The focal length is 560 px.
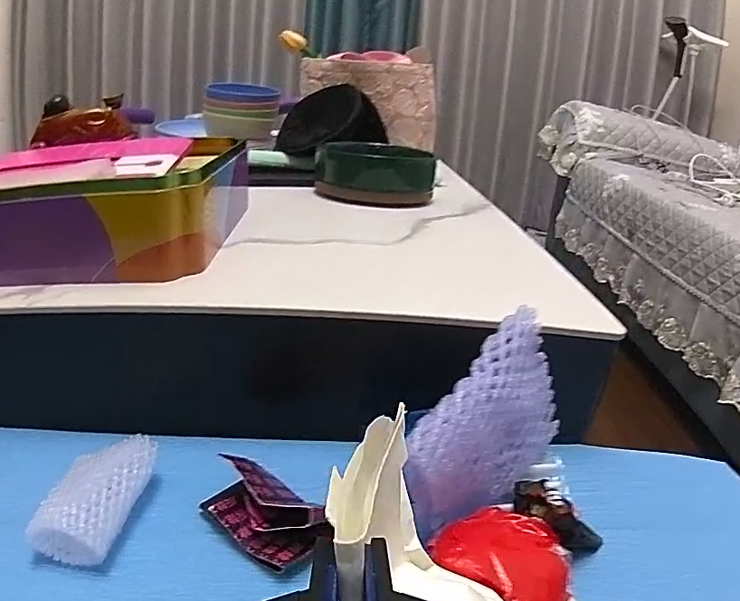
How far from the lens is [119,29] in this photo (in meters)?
1.837

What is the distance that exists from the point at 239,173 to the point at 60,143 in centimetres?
17.7

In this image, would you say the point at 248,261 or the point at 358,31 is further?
the point at 358,31

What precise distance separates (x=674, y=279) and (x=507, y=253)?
0.755m

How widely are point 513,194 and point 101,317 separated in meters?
2.091

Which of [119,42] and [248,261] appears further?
[119,42]

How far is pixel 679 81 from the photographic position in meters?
1.892

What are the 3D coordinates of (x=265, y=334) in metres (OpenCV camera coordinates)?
(-0.064, 0.020, 0.340)

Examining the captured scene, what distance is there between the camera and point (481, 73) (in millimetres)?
2029

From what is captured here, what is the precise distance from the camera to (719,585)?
26.7 cm

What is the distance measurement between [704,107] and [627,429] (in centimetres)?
179.8

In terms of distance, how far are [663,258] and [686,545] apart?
0.944m

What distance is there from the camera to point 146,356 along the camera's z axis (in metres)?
0.340

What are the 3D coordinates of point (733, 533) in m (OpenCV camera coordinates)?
(0.263, 0.151, 0.310)

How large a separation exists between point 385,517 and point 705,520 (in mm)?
323

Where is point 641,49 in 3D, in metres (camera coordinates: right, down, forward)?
(1.123, -1.117, 1.990)

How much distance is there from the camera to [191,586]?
0.816 ft

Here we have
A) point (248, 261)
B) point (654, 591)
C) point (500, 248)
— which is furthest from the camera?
point (500, 248)

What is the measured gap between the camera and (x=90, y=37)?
5.988 feet

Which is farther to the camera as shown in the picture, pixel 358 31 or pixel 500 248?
pixel 358 31

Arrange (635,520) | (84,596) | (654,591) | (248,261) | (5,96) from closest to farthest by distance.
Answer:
(84,596)
(654,591)
(635,520)
(248,261)
(5,96)

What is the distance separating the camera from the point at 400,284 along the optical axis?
392 millimetres

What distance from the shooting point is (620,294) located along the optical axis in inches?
50.76
